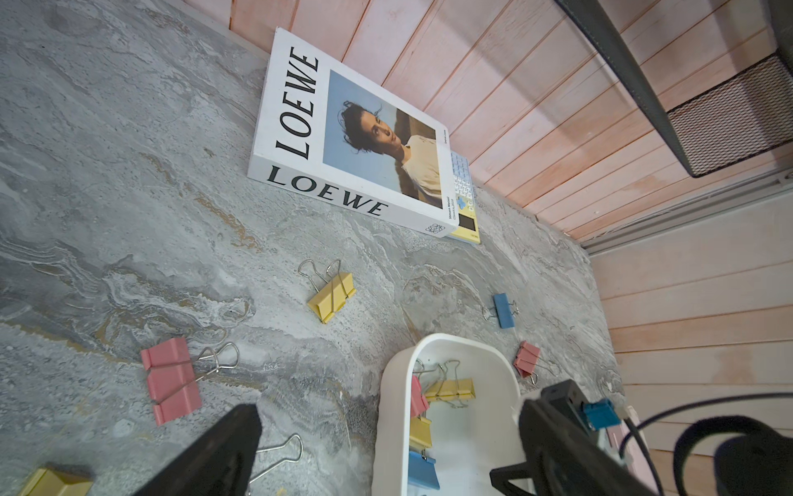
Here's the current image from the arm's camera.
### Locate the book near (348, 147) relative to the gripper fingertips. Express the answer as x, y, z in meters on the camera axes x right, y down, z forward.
-0.047, -0.165, 0.224

